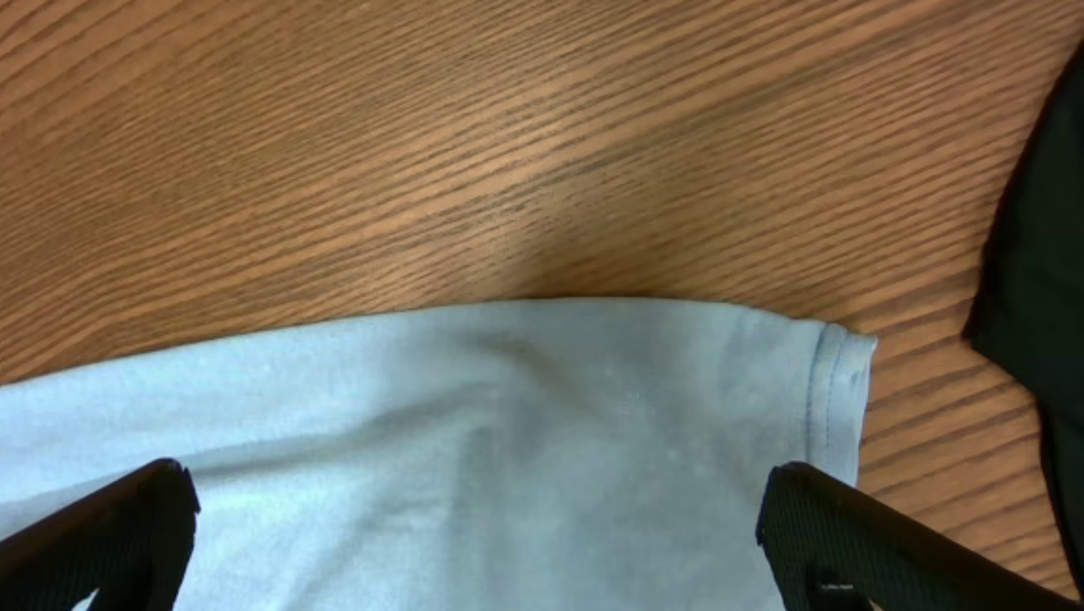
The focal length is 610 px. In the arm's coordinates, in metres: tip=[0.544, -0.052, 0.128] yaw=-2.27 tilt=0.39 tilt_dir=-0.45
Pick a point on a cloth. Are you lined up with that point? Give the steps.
Cloth: pixel (1022, 331)
Going straight down, the gripper lands at: (514, 346)
Gap right in the picture ~ 0.163 m
Gap up in the picture ~ 0.011 m
Picture right, in the arm's axes = (cos(yaw), sin(yaw)) = (cos(-2.27), sin(-2.27)) = (-0.644, -0.765)
Picture up, in the arm's axes = (-sin(yaw), cos(yaw)) = (0.765, -0.644)
Move = gap right * picture right + gap up * picture up = 0.163 * (-0.644, -0.765) + 0.011 * (0.765, -0.644) = (-0.097, -0.132) m
New position = tip + move = (0.544, -0.052) + (-0.097, -0.132) = (0.447, -0.184) m
Length of the move = sqrt((-0.097)**2 + (-0.132)**2) = 0.164 m
Lined up (within 0.02 m)? 0.164 >= 0.02, so no
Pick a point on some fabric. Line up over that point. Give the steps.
Fabric: pixel (493, 454)
Going straight down, the gripper lands at: (514, 346)
Gap right in the picture ~ -0.007 m
Gap up in the picture ~ -0.040 m
Picture right, in the arm's axes = (cos(yaw), sin(yaw)) = (cos(-2.27), sin(-2.27)) = (-0.644, -0.765)
Picture up, in the arm's axes = (-sin(yaw), cos(yaw)) = (0.765, -0.644)
Move = gap right * picture right + gap up * picture up = -0.007 * (-0.644, -0.765) + (-0.040) * (0.765, -0.644) = (-0.026, 0.031) m
New position = tip + move = (0.544, -0.052) + (-0.026, 0.031) = (0.518, -0.021) m
Length of the move = sqrt((-0.026)**2 + 0.031**2) = 0.040 m
Lined up to begin with (within 0.02 m)? 0.040 >= 0.02, so no
